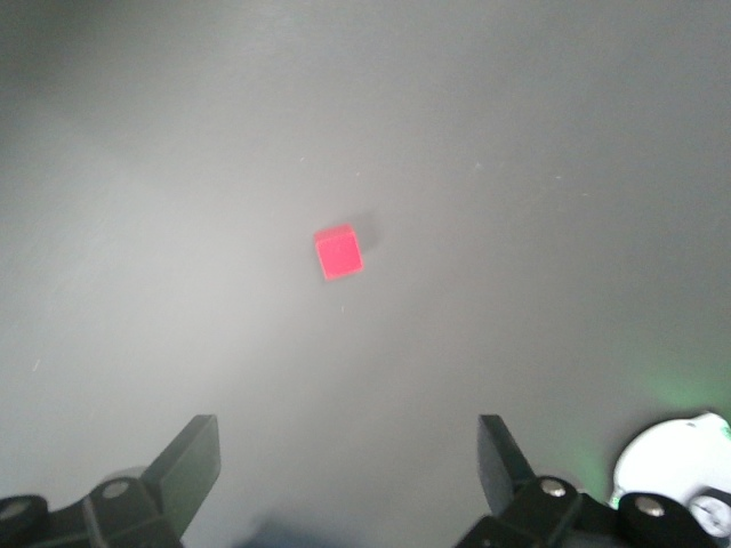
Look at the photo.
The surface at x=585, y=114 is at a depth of four hundred sixteen millimetres.
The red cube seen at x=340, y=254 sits three hundred eighty-five millimetres from the camera.
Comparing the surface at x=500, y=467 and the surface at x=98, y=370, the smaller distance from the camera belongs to the surface at x=500, y=467.
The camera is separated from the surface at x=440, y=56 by three hundred seventy-seven millimetres.
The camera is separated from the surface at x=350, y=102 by three hundred seventy-seven millimetres.
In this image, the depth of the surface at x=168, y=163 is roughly three hundred seventy millimetres.
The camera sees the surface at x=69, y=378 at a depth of four hundred nineteen millimetres.
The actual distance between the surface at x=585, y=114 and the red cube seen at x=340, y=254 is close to two hundred sixty-seven millimetres.
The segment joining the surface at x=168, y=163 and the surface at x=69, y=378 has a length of two hundred thirty-one millimetres.
